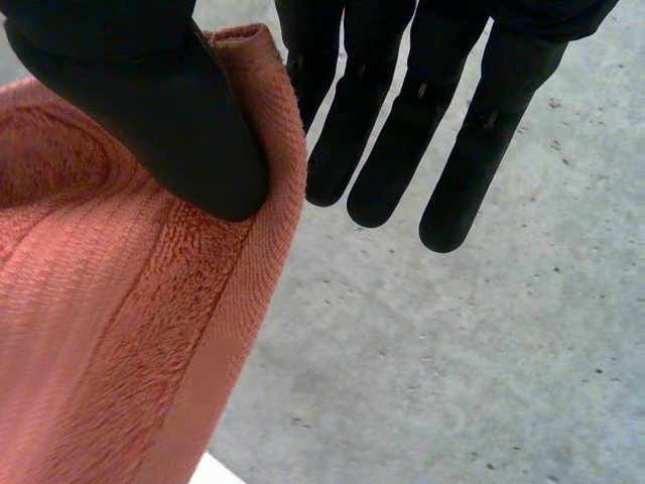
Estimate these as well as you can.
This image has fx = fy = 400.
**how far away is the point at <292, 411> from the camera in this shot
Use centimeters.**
54.9

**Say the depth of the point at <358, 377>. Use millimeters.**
533

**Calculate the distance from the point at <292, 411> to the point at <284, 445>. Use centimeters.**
4.9

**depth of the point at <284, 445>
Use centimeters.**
55.1

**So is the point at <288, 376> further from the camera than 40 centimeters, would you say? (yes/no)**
yes

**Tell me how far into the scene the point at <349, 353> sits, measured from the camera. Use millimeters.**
535

